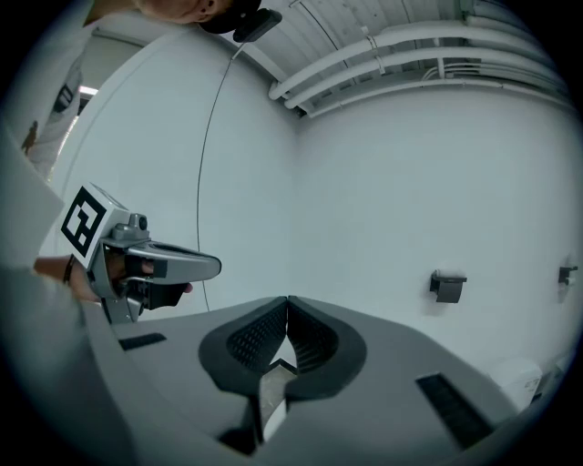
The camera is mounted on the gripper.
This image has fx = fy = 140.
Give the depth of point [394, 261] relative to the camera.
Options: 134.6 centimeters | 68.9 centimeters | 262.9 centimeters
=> 68.9 centimeters
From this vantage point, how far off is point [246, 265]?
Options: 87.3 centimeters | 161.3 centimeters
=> 87.3 centimeters
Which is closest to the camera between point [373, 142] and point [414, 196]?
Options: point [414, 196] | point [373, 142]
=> point [414, 196]
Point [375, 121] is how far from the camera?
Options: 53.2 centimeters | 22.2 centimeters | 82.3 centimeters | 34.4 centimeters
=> 82.3 centimeters
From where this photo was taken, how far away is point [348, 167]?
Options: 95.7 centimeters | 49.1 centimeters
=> 95.7 centimeters
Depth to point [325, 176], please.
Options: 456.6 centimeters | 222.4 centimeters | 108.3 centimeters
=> 108.3 centimeters
